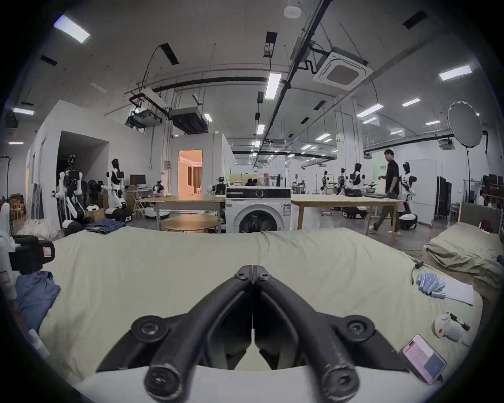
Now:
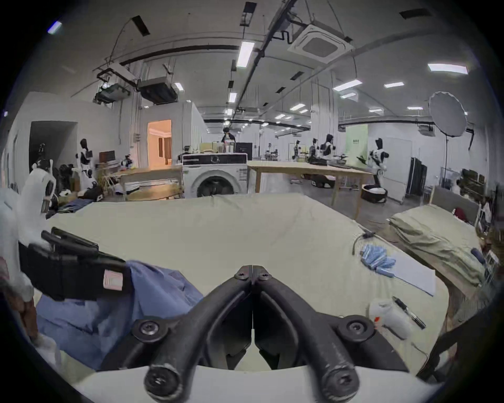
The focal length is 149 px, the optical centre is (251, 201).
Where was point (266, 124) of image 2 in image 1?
[292, 155]
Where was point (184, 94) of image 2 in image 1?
[213, 125]
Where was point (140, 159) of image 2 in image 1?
[171, 186]
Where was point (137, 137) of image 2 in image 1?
[168, 164]
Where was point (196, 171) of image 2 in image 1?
[239, 204]
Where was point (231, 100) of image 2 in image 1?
[258, 132]
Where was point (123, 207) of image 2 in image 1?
[165, 238]
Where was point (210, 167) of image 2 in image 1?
[254, 201]
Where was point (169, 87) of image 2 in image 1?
[200, 118]
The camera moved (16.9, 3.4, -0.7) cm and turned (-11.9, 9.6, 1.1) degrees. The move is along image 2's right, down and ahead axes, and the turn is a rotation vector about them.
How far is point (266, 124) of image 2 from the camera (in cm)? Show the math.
Match in image 1: (292, 155)
Lens distortion: too large to triangulate
Depth by eye ≈ 732.2 cm
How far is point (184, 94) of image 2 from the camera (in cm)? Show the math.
Match in image 1: (213, 125)
Lens distortion: too large to triangulate
Depth by eye ≈ 650.5 cm
